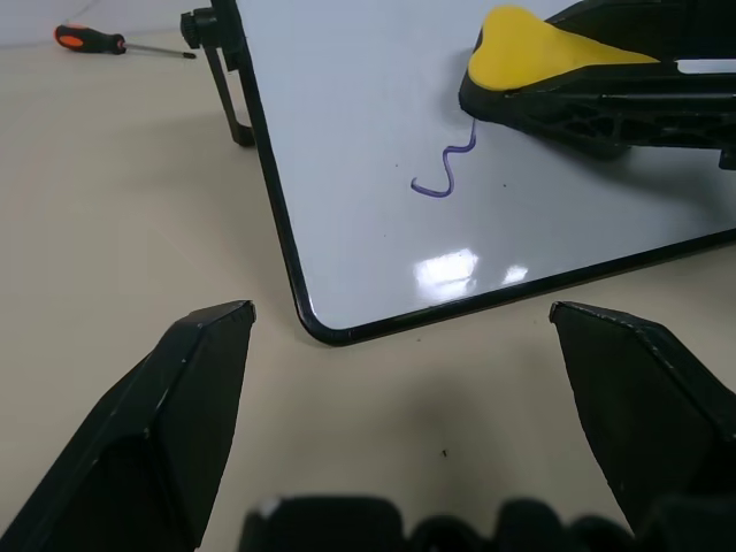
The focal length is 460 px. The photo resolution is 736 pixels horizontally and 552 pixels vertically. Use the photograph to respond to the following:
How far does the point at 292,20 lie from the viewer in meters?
0.161

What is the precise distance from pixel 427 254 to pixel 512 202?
3.7 centimetres

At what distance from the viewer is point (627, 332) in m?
0.076

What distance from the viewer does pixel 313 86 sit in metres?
0.157

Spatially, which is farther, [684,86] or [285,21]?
[285,21]

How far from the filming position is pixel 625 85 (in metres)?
0.127

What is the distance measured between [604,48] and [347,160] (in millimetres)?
93

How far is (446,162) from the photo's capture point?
159mm

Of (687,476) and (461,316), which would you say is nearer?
(687,476)

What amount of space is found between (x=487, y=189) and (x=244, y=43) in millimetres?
97

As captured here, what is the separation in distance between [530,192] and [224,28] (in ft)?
0.390

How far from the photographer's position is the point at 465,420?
122mm

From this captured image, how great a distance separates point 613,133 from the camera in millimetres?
137

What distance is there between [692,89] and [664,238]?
0.056 meters

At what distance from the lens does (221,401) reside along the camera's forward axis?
0.080m

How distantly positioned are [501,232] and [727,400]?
3.86 inches

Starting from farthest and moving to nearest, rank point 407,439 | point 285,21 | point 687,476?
point 285,21
point 407,439
point 687,476

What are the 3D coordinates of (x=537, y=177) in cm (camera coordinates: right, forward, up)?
(6.1, 16.1, 3.7)

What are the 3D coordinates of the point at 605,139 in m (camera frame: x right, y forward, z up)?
(0.074, 0.140, 0.044)

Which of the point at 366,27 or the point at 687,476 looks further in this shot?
the point at 366,27

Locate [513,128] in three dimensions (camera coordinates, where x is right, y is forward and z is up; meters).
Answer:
(0.053, 0.164, 0.055)

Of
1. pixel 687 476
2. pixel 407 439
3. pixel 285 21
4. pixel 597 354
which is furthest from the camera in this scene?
pixel 285 21

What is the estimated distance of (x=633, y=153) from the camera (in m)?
0.166
